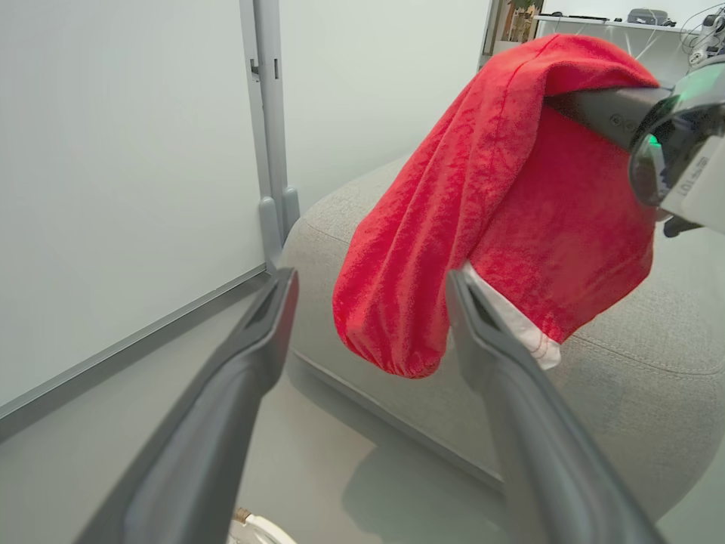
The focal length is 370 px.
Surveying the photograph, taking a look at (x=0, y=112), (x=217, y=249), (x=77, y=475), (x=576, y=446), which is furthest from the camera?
(x=217, y=249)

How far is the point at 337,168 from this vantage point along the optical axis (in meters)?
0.94

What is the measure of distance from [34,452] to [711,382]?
33.79 inches

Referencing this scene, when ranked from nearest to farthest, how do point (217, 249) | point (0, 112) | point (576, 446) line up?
point (576, 446) → point (0, 112) → point (217, 249)

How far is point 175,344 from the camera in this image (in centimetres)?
73.3

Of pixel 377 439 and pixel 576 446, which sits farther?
pixel 377 439

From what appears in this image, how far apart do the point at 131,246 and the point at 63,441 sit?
0.32 meters

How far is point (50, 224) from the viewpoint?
19.06 inches

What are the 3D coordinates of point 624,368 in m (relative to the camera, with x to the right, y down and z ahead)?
(0.243, 0.089, 0.338)

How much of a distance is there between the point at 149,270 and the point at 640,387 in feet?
2.29

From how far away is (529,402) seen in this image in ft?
0.23

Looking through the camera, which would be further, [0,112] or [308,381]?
[308,381]

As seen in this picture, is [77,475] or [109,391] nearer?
[77,475]

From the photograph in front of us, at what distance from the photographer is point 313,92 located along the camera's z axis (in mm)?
775

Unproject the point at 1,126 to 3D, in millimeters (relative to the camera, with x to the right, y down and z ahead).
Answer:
(-423, -170, 403)

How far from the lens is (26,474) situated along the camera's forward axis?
513mm

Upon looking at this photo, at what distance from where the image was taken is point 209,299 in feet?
2.51

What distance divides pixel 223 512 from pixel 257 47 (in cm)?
75.4

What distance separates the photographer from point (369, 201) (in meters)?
0.52

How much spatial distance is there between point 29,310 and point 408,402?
54.3 cm

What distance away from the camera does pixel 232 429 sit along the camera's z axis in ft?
0.22

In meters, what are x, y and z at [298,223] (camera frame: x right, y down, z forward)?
(-0.092, -0.072, 0.535)

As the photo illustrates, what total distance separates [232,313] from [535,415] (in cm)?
81.1
